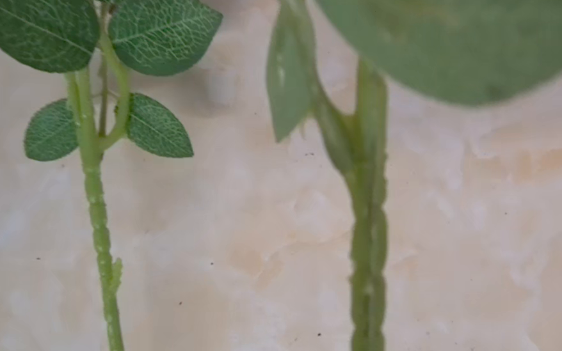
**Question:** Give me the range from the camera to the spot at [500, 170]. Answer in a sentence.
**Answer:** The depth is 18.5 cm.

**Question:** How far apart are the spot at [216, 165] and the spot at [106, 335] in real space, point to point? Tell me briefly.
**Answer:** Somewhere around 9.2 cm.

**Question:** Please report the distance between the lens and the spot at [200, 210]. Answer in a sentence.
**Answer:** I'd estimate 21.4 cm.

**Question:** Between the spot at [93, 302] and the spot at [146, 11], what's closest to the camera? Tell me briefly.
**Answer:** Looks like the spot at [146, 11].

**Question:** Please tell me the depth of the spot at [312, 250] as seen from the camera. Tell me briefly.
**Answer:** Maybe 20.2 cm.

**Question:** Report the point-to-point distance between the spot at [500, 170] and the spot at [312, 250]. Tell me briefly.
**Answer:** Approximately 9.5 cm.

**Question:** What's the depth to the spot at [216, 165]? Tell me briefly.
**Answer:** Roughly 21.3 cm from the viewpoint.

